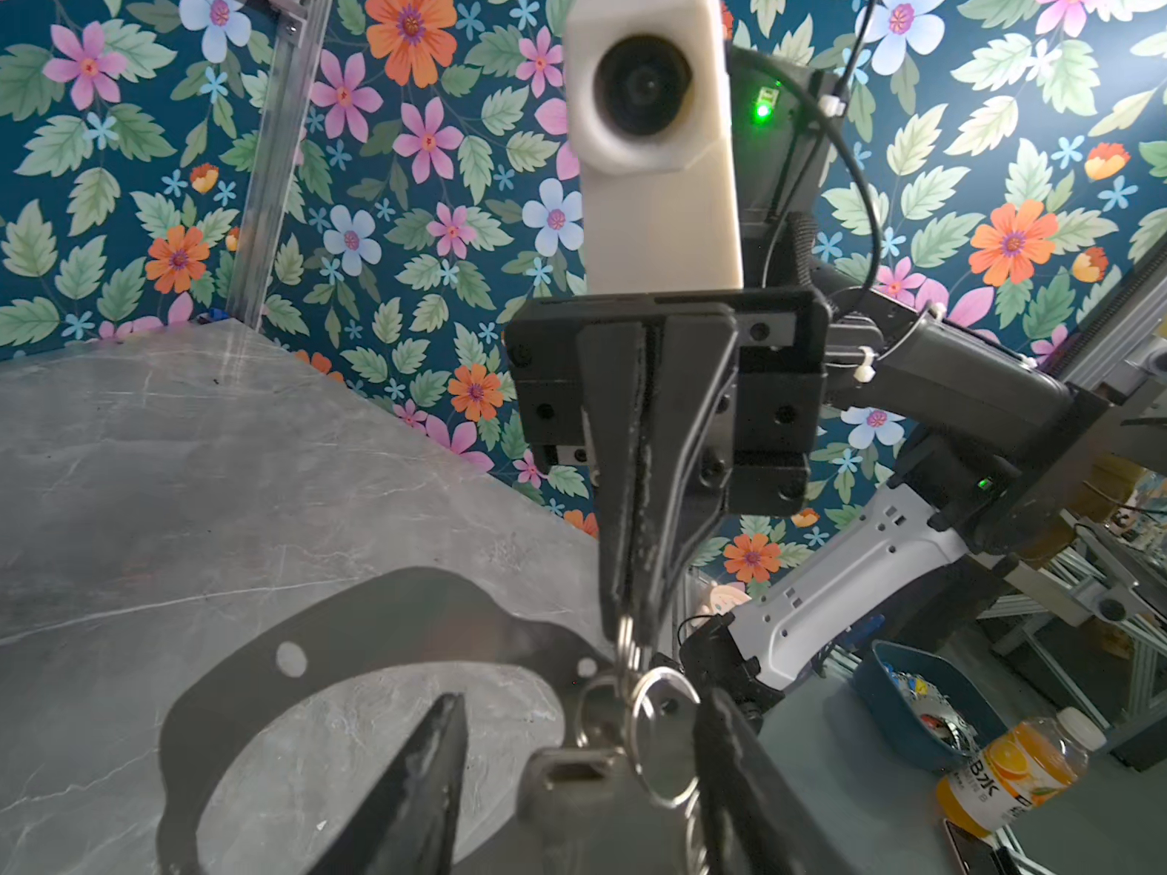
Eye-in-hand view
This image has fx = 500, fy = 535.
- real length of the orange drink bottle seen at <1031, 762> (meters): 0.201
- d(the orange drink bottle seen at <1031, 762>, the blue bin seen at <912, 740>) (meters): 0.123
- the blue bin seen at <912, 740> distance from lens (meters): 0.672
